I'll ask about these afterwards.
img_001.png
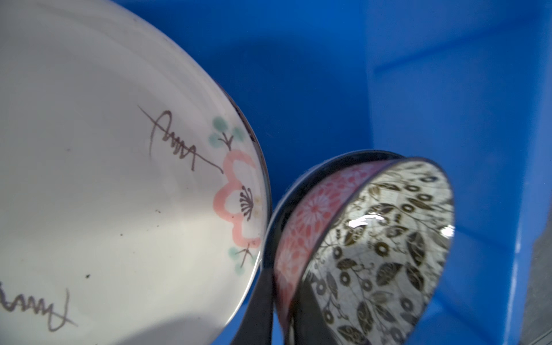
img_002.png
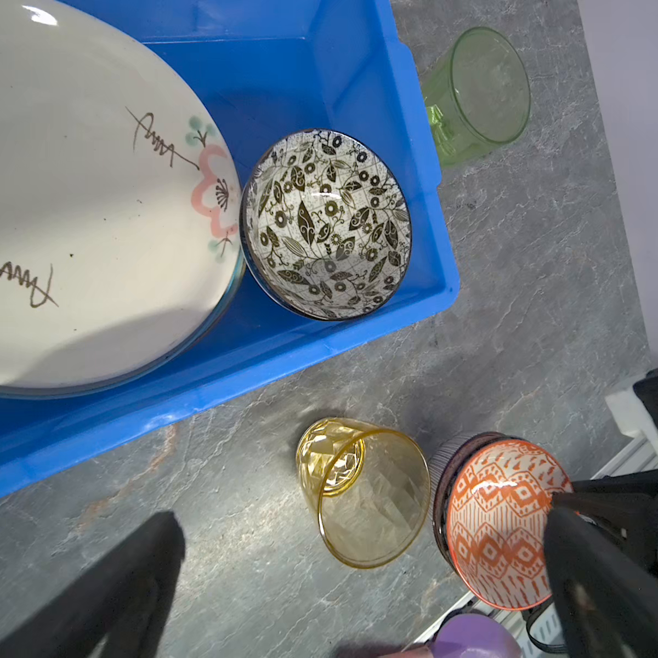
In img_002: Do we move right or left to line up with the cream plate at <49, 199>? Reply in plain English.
To center on the cream plate at <49, 199>, the arm must translate left.
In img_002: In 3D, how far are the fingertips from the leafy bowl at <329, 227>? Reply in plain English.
Measured at the fingertips, my distance to the leafy bowl at <329, 227> is 0.234 meters.
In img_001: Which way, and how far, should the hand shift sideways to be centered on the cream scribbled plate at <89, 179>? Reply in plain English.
The left/right gap between the gripper fingers and the cream scribbled plate at <89, 179> measures 0.096 meters to the left.
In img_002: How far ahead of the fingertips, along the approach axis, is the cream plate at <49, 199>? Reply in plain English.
The gripper's remaining advance to be level with the cream plate at <49, 199> is 0.164 meters.
